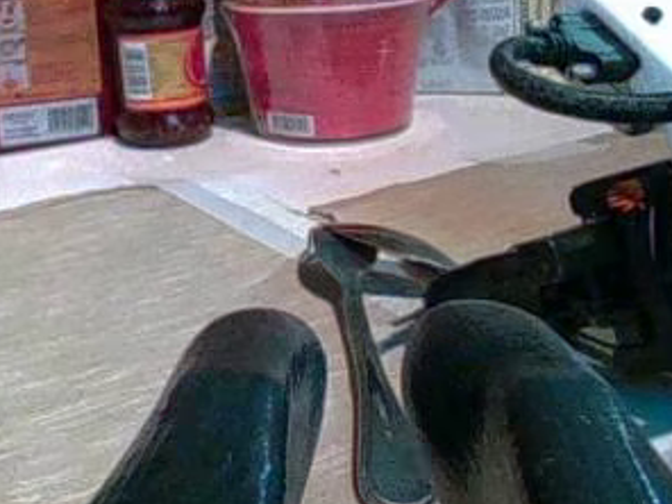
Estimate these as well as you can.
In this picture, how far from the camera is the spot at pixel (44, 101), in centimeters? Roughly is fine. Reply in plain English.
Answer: The photo places the spot at pixel (44, 101) at a depth of 55 cm.
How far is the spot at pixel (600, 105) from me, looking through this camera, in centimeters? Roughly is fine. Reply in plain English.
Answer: Judging by eye, the spot at pixel (600, 105) is 21 cm from the camera.
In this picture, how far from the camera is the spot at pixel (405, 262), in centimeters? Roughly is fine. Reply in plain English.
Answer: Relative to the camera, the spot at pixel (405, 262) sits at a depth of 37 cm.
